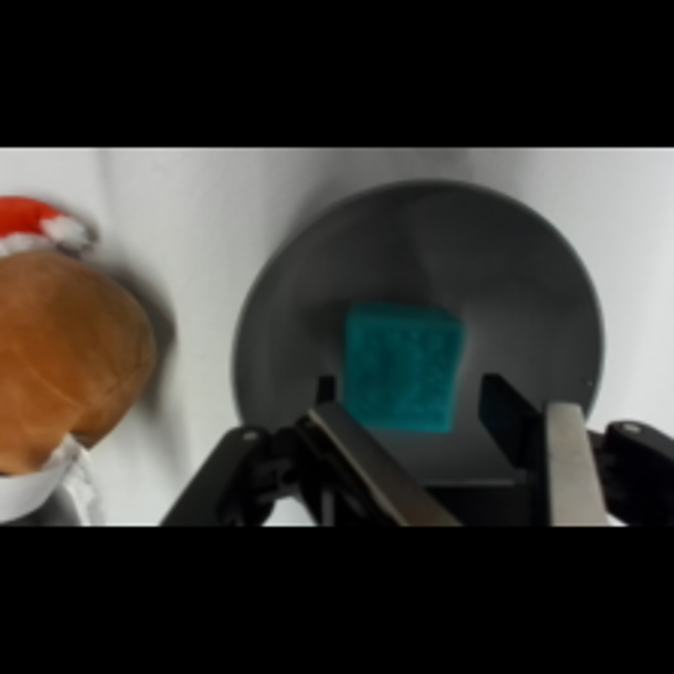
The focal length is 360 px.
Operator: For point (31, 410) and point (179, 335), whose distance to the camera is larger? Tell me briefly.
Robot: Point (179, 335) is more distant.
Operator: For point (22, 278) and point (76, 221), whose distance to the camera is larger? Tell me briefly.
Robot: Point (76, 221) is more distant.
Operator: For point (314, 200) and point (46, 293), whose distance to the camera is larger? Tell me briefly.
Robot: Point (314, 200) is more distant.
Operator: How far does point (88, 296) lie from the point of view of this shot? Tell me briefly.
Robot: Depth: 16.2 cm.
